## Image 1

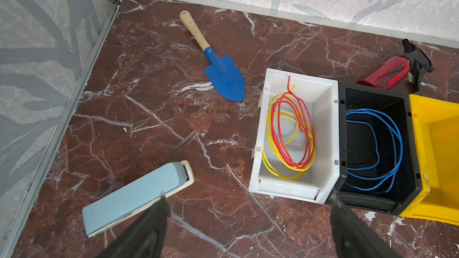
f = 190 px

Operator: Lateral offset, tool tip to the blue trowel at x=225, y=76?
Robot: The off-center distance of the blue trowel at x=225, y=76 from the gripper centerline is 4.2 centimeters to the left.
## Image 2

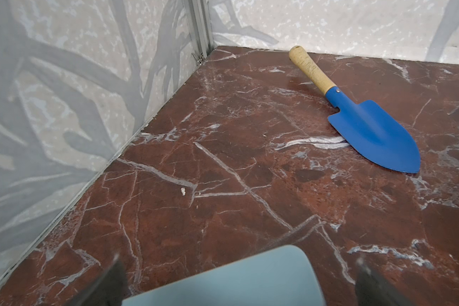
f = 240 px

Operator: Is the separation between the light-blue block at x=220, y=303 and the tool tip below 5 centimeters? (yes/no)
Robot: Yes.
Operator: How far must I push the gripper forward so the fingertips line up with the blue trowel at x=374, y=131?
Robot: The axial distance from the jaws to the blue trowel at x=374, y=131 is 16.5 centimeters.
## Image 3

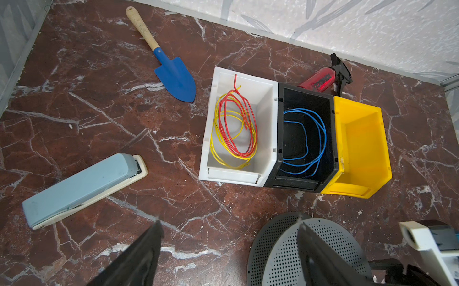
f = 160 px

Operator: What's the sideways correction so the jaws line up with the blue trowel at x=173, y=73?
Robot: The off-center distance of the blue trowel at x=173, y=73 from the gripper centerline is 10.9 centimeters to the left.
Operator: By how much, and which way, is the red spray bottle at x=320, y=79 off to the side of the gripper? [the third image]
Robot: The off-center distance of the red spray bottle at x=320, y=79 from the gripper centerline is 21.5 centimeters to the right.
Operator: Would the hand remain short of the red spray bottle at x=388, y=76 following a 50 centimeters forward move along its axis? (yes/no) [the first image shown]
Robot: No.
